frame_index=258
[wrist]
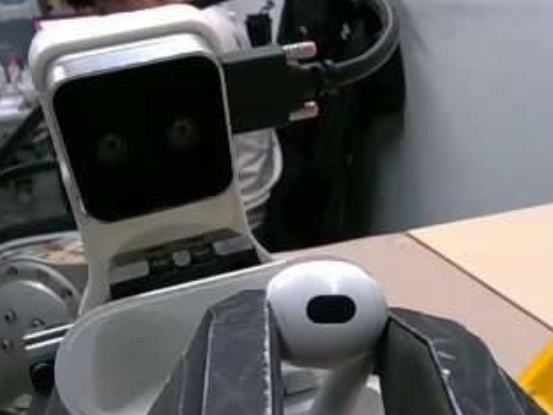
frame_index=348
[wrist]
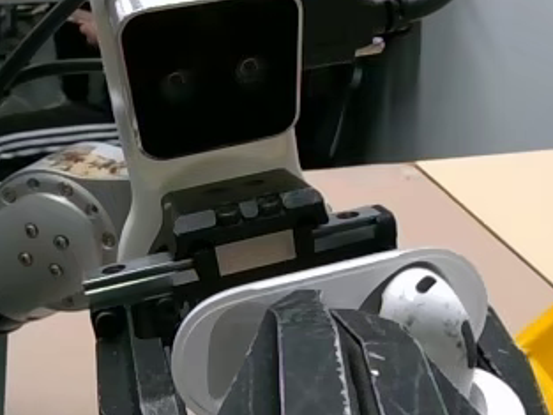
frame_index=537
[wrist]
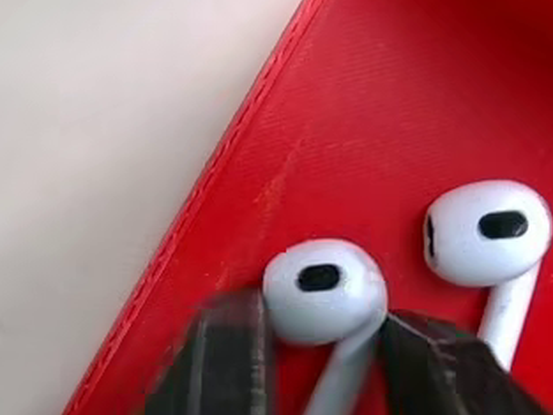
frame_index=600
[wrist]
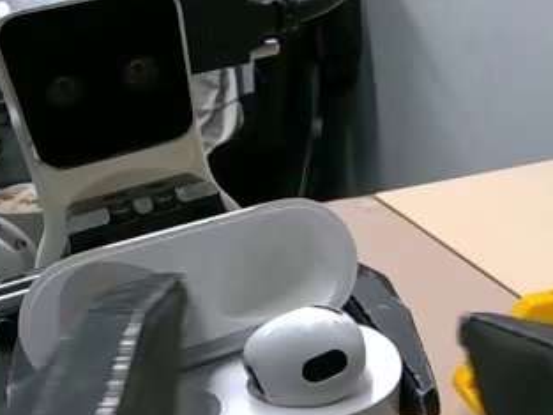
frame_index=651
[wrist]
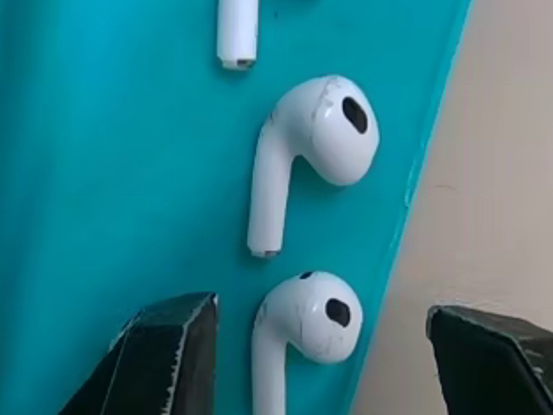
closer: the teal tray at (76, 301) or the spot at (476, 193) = The teal tray at (76, 301).
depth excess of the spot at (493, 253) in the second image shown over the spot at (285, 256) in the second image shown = 405mm.
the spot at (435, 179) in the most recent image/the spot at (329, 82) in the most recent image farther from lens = The spot at (435, 179) in the most recent image.
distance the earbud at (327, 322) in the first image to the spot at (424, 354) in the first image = 19mm.
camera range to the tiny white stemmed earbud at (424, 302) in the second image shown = 126mm.
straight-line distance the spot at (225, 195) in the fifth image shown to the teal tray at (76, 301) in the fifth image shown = 30mm.
